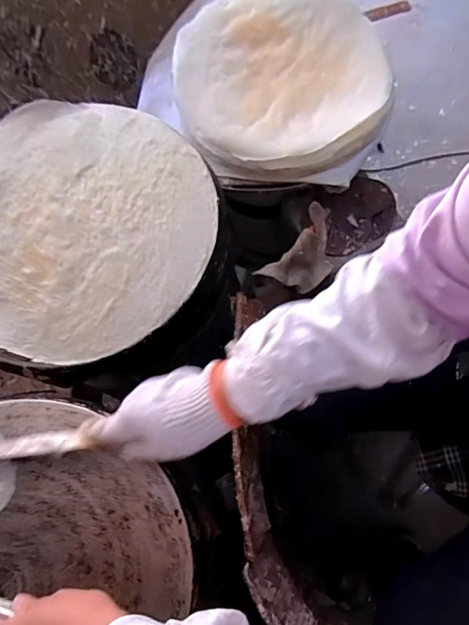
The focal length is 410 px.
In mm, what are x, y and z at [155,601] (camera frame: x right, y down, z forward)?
(-79, 288, 376)

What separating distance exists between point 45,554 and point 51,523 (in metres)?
0.031

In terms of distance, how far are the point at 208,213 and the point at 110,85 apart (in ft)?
2.186

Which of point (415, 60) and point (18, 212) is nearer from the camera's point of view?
point (18, 212)

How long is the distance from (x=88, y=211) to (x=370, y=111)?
0.492 metres

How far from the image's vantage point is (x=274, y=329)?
0.372 meters

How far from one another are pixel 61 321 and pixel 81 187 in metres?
0.188

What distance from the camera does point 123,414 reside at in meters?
0.385

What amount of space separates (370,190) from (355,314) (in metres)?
0.584

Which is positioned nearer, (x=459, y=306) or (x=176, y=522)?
(x=459, y=306)

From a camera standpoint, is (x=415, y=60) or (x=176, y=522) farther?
(x=415, y=60)

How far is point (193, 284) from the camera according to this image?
0.546 metres

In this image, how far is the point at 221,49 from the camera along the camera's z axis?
84.3 centimetres

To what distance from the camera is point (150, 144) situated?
2.104 feet

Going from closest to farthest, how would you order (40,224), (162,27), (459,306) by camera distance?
(459,306) < (40,224) < (162,27)

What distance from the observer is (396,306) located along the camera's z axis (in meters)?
0.328

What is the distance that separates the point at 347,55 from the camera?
80.1 cm

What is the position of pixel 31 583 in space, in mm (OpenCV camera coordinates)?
(-202, 274, 398)

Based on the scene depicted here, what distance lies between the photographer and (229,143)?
77.3 centimetres

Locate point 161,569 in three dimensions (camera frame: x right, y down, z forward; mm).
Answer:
(-74, 261, 387)

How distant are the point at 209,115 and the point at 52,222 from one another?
344 millimetres

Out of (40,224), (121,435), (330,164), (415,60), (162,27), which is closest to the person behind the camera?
(121,435)

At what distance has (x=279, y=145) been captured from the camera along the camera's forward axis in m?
0.746
